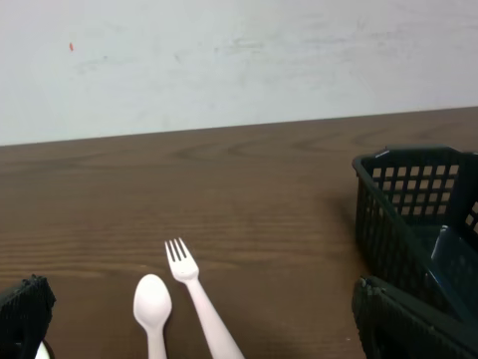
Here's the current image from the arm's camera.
[request] If the black basket located at (x=416, y=203) were slid straight up to the top edge of the photo, would it still be in the left half?
[reply] No
[request] If the picture stays fixed, which way must the frame move to put the black basket located at (x=416, y=203) in the centre, left or right?
[reply] Right
